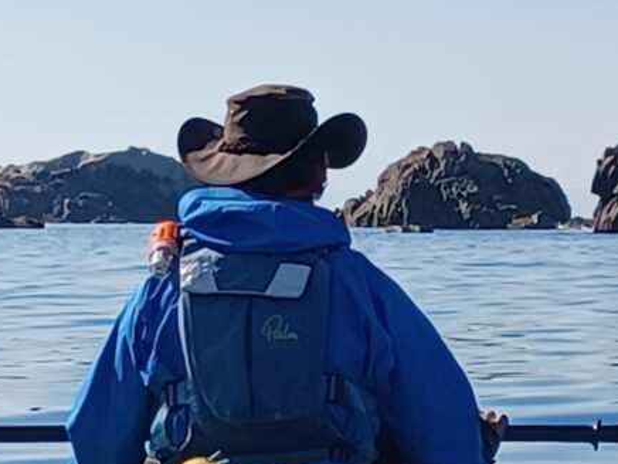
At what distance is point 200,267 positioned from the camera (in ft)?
20.4

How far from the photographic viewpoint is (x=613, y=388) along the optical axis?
15427 mm

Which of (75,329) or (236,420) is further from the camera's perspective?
(75,329)

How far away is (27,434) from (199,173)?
6.34 ft

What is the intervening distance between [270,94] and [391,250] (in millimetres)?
53660

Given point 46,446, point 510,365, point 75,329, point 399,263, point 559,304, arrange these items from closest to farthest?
point 46,446, point 510,365, point 75,329, point 559,304, point 399,263

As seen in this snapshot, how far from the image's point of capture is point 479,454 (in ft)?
21.6

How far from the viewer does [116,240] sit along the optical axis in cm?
7440

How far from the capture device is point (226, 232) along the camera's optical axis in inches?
247

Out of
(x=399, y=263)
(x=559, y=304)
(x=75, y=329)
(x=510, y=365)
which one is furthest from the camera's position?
(x=399, y=263)

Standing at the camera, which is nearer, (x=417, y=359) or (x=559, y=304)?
(x=417, y=359)

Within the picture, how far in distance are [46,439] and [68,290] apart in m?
23.9

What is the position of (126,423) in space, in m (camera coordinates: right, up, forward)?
(-0.65, -0.68, 6.53)

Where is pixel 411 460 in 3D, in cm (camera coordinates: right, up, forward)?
(37, -82, 658)

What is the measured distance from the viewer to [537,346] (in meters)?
19.4

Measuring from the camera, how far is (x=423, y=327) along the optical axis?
20.9ft

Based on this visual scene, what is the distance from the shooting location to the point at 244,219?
6259 millimetres

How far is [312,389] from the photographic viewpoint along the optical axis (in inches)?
245

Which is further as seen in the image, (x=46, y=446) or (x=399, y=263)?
(x=399, y=263)

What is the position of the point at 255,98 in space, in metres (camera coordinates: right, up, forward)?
(-0.19, 0.47, 6.53)

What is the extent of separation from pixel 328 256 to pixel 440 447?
2.67 ft

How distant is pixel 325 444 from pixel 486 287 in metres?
26.8

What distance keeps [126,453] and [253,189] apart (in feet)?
3.49
